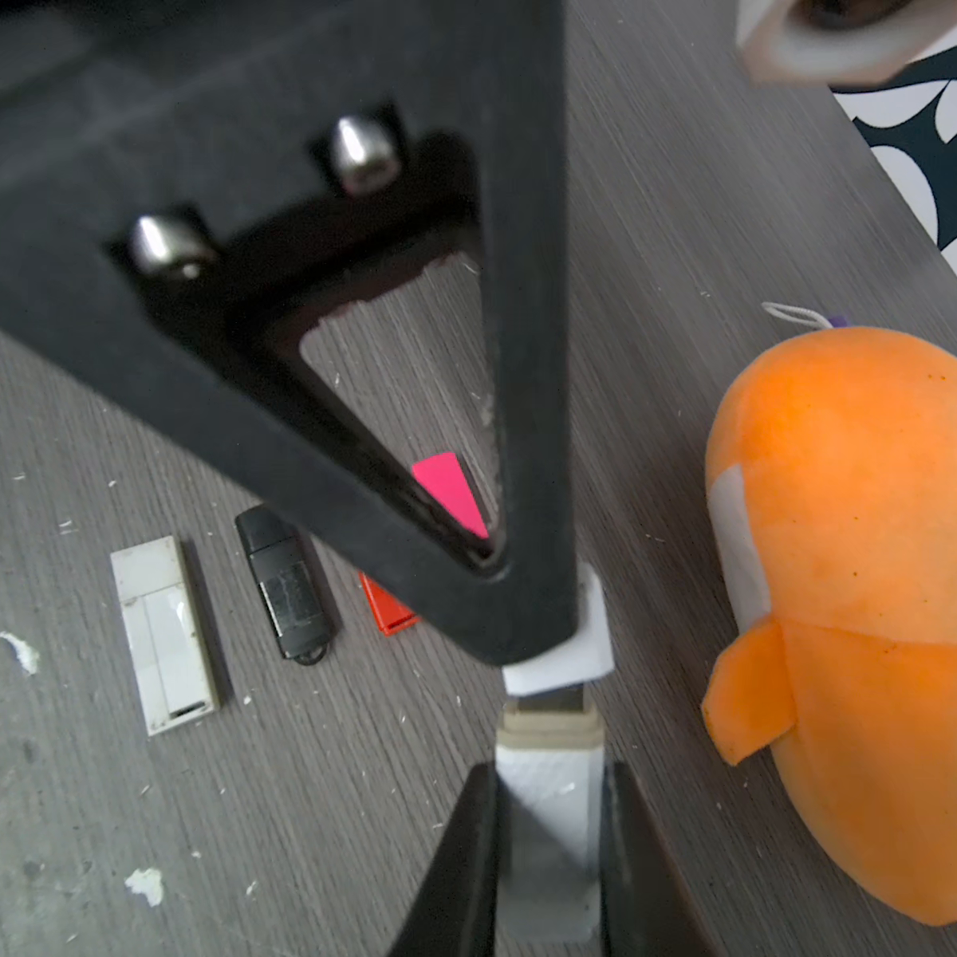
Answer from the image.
Q: is the dark connector at x=547, y=702 over 40 millimeters off the gripper axis?
Options: No | Yes
A: No
Q: Quick one: down or up in the image to get the gripper clear of the white usb drive at x=549, y=758?
Options: up | down
A: down
